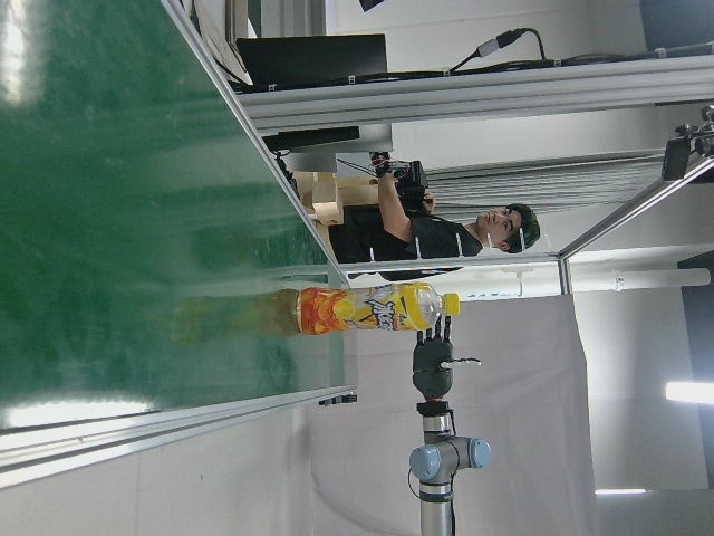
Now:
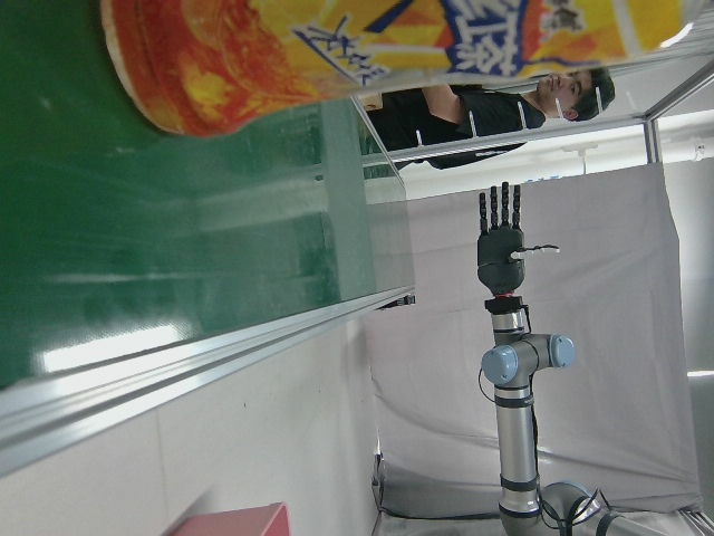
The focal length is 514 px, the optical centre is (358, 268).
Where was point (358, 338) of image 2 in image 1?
[302, 432]
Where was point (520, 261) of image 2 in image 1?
[448, 371]
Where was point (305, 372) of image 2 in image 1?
[252, 456]
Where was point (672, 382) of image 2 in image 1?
[581, 491]
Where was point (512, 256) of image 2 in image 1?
[442, 365]
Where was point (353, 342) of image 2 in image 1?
[297, 435]
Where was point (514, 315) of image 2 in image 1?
[442, 418]
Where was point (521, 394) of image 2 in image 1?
[442, 490]
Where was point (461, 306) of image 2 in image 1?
[397, 408]
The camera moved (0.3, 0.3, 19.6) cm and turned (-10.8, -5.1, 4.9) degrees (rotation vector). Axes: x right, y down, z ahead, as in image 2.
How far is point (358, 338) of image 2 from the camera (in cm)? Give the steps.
Match in image 1: (302, 432)
Lens distortion: small
Without the rotation = (302, 432) rotated by (10.8, 5.1, -4.9) degrees = (359, 332)
Shift in y = 332 - 338 = -6 px, too small to triangulate
Depth ≈ 159.8 cm
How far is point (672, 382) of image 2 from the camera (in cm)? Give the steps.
Match in image 1: (581, 491)
Lens distortion: small
Without the rotation = (581, 491) rotated by (10.8, 5.1, -4.9) degrees = (637, 370)
Shift in x = 637 - 672 = -35 px
Pixels from centre = 637 - 358 = 279 px
Depth = (focal length · move right - pixels from centre · move ahead) / shift = (514 · 0.3 - 279 · 19.6) / (-35) = (154.2 - 5468.4) / (-35) = -5314.2 / (-35) = 151.8 cm
